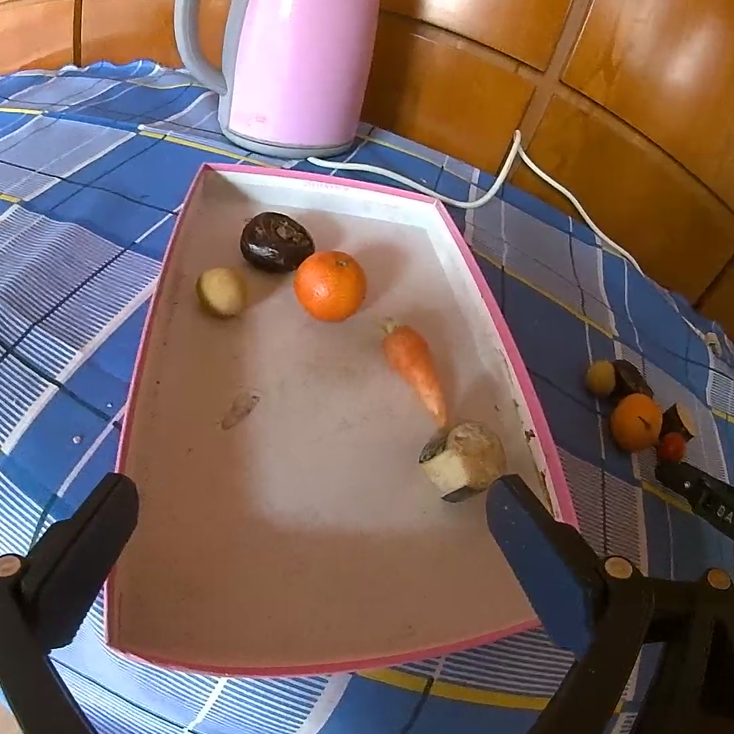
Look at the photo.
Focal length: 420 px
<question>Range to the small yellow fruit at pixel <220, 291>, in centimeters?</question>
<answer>20.5</answer>
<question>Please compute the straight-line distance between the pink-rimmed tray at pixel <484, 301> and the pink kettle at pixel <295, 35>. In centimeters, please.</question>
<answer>26.4</answer>
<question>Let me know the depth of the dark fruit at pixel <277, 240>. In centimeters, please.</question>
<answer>23.7</answer>
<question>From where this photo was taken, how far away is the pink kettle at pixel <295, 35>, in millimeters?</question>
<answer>275</answer>
